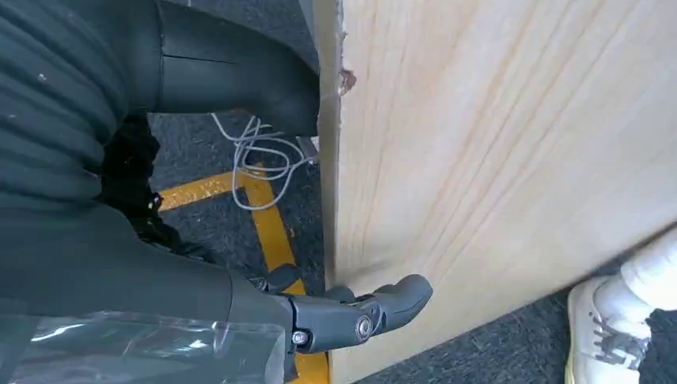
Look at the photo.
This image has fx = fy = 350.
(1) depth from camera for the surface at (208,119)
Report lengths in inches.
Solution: About 20.9 in from the camera.
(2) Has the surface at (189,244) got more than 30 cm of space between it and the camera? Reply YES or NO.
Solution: YES
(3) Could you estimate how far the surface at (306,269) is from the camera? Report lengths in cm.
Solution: I'd say 45.1 cm.
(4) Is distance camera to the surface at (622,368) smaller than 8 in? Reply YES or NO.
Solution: NO
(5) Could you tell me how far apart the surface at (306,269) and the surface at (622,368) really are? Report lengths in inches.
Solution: Around 14.1 in, point to point.
